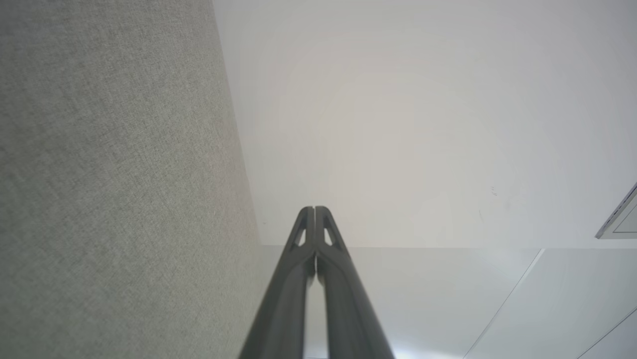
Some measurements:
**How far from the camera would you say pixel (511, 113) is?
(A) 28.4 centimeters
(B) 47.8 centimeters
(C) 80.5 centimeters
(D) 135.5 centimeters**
B

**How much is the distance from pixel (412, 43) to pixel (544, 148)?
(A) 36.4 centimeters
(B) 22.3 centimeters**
A

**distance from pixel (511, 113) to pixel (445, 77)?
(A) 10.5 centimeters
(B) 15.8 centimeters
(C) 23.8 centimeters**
B

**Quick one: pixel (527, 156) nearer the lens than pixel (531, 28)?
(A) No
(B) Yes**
A

